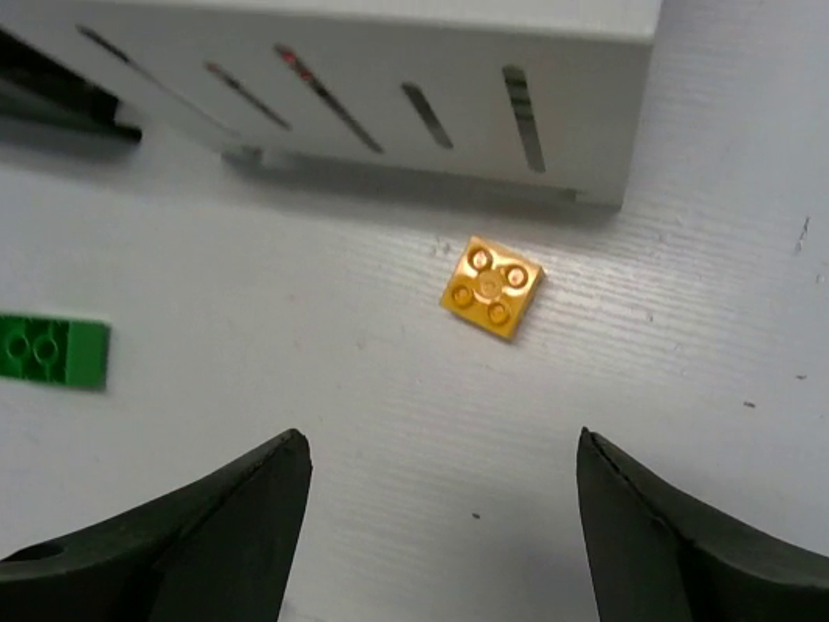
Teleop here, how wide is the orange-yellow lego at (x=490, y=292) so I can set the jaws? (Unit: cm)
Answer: approximately 3.3 cm
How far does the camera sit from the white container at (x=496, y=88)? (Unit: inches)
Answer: approximately 6.3 in
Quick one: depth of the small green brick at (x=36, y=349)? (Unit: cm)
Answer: approximately 28.4 cm
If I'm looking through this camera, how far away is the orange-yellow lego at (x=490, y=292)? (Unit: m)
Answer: approximately 0.243 m
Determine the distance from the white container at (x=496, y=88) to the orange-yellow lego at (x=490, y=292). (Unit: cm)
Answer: approximately 9.3 cm
